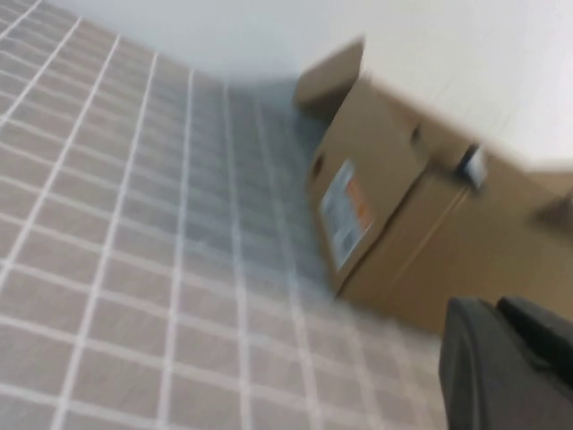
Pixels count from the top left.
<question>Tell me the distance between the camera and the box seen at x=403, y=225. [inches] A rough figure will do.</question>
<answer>16</answer>
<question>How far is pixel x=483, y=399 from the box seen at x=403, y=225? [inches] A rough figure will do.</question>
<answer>13</answer>
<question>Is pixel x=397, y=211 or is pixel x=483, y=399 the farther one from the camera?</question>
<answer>pixel x=397, y=211</answer>
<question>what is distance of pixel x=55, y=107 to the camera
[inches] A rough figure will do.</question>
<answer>18</answer>
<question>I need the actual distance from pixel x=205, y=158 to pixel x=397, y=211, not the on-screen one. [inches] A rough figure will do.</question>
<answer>8</answer>
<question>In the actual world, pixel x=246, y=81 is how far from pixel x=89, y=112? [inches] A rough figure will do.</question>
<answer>12</answer>
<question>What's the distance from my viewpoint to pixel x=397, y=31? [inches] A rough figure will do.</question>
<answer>28</answer>
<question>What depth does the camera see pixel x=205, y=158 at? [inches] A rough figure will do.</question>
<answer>21</answer>
